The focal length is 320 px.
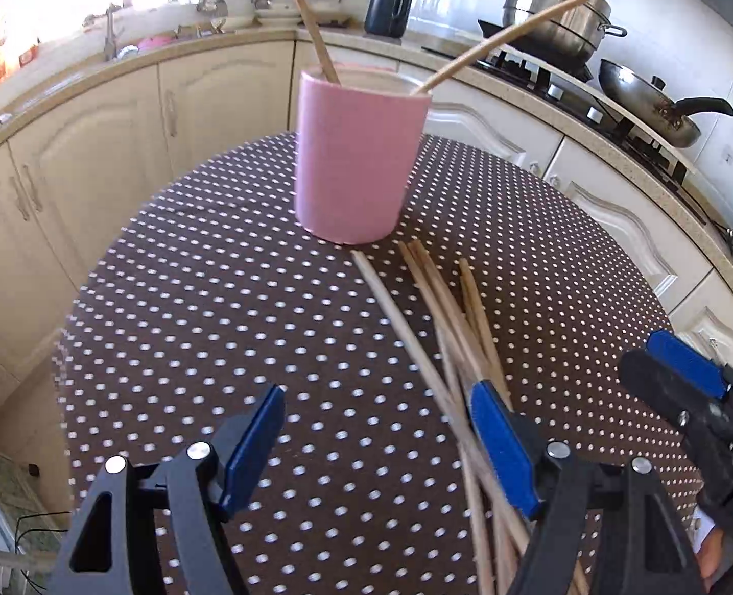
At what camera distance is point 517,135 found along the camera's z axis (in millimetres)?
516

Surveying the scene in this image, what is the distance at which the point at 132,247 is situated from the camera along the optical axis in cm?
18.4

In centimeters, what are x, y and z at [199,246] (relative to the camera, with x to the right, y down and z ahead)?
(-11.6, -3.6, 19.5)

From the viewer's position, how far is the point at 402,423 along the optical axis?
0.481ft

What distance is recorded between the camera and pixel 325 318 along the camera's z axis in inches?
7.00

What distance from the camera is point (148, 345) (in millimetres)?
146

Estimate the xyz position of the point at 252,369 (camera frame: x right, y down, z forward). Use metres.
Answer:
(-0.059, 0.036, 0.151)

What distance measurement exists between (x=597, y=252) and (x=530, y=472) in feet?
1.096

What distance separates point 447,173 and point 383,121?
19.1 centimetres

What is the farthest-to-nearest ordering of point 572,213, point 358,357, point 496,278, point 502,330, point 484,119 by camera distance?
point 484,119 > point 572,213 > point 496,278 > point 502,330 > point 358,357

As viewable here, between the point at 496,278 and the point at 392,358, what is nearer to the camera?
the point at 392,358

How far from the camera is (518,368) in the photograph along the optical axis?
6.96 inches

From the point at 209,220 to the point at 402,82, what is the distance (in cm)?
17.4

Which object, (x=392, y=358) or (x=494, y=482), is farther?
(x=392, y=358)

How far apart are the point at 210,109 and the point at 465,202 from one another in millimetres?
807

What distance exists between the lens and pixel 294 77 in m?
0.806

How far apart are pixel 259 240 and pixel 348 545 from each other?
19.1cm

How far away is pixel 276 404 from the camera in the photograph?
0.339 ft

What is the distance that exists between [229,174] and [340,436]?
0.242 meters

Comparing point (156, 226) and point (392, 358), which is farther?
point (156, 226)

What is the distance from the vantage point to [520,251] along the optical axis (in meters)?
0.253

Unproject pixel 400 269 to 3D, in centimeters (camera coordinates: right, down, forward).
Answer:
(2.3, -1.9, 21.1)

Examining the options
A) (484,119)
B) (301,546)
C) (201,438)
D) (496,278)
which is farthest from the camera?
(484,119)
